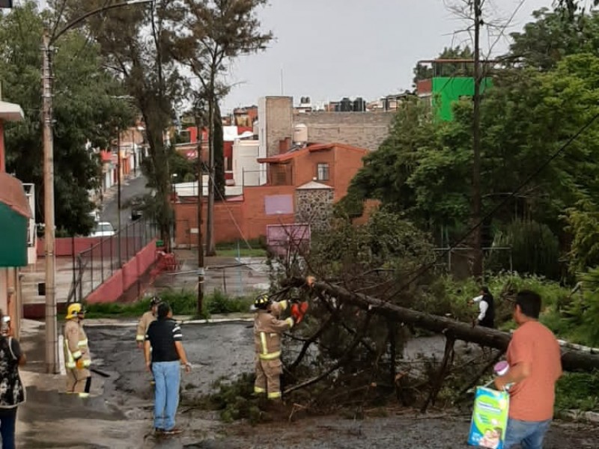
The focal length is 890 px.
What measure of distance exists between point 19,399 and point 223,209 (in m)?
53.3

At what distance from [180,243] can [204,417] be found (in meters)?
50.2

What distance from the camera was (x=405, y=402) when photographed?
40.5 feet

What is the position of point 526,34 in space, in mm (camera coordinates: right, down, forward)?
(13912, -11620, 54531)

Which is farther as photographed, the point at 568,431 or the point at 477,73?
the point at 477,73

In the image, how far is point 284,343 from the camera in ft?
46.3

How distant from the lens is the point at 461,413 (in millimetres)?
11867

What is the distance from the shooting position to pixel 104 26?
51.8m

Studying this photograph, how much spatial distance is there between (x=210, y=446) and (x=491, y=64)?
77.6 ft

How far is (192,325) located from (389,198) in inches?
752

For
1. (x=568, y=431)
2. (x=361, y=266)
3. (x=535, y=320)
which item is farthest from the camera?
(x=361, y=266)

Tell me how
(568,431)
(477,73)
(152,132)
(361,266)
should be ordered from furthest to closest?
1. (152,132)
2. (477,73)
3. (361,266)
4. (568,431)

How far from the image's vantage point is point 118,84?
127ft

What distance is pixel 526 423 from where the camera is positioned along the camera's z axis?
6.14 m

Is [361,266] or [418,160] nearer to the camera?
[361,266]

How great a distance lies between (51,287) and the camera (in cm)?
1664

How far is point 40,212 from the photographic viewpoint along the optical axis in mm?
36188

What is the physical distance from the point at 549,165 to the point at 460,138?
3.69 meters

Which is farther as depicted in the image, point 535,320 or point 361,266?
point 361,266

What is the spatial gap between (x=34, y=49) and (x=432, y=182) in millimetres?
16291

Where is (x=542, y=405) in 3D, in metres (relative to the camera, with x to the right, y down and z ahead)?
(1.67, 1.24, 6.12)

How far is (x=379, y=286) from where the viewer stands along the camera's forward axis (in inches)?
535

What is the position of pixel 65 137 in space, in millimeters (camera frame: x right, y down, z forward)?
(-8898, -3317, 33875)
